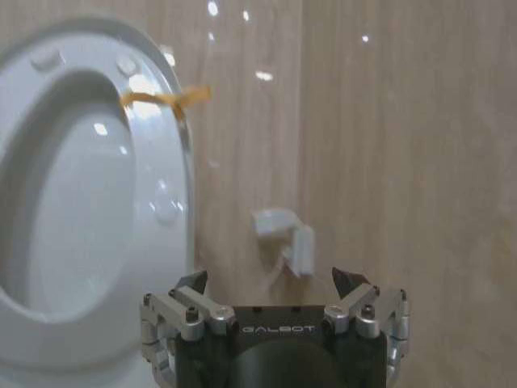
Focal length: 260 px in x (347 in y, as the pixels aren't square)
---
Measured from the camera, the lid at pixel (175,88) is forty-five centimetres away.
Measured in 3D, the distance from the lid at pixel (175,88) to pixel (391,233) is forty-one centimetres.
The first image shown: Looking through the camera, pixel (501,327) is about twenty-six centimetres away.
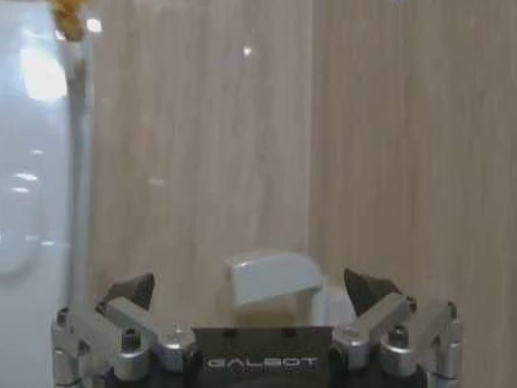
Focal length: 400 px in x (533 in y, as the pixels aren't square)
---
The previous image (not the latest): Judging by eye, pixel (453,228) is thirty-one centimetres from the camera.
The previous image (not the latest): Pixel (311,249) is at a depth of sixty-six centimetres.
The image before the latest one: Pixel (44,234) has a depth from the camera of forty-one centimetres.
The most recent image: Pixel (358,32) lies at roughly fifty-five centimetres from the camera.
